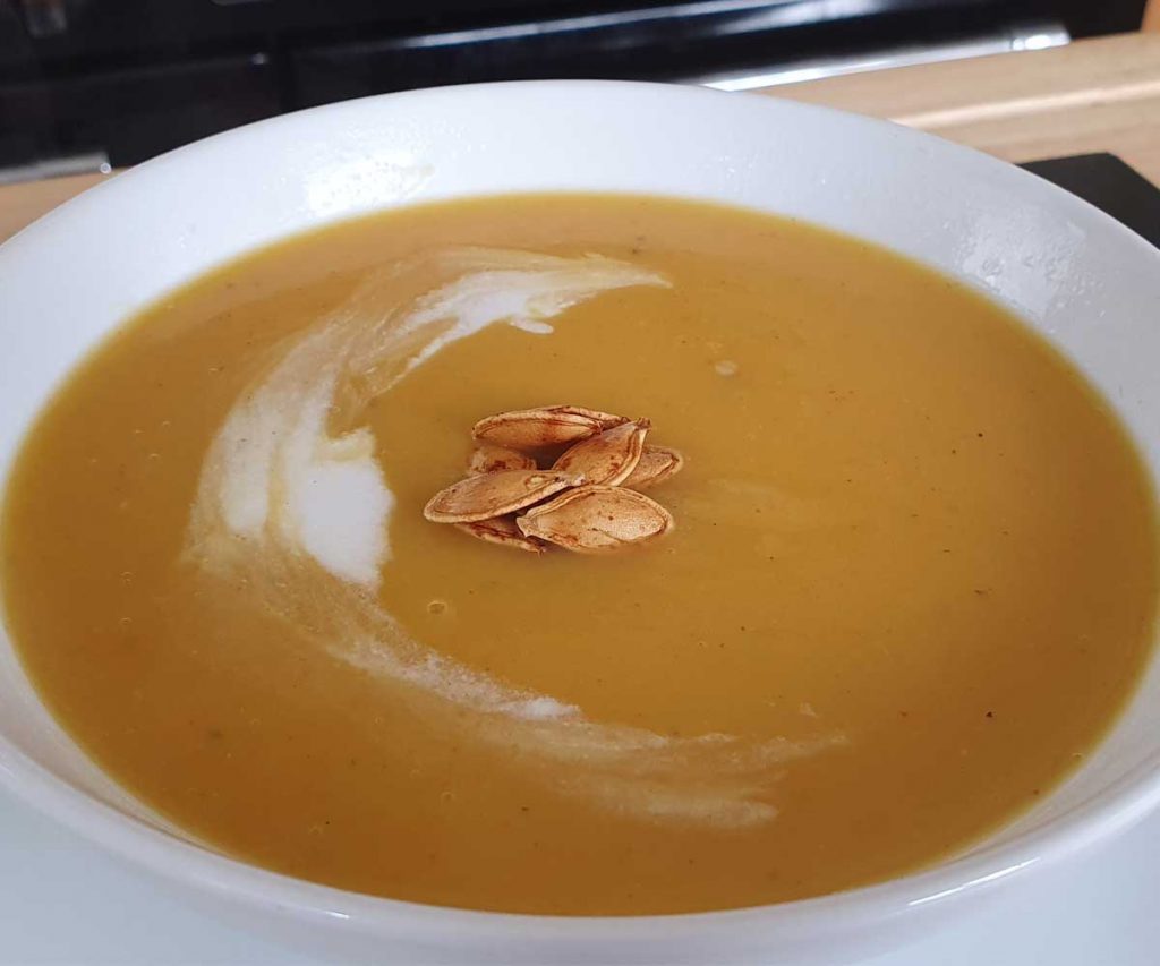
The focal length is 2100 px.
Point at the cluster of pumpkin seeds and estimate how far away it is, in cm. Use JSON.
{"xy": [561, 483], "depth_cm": 28.4}
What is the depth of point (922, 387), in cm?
31.6
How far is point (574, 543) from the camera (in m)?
0.281
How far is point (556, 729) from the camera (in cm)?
25.9
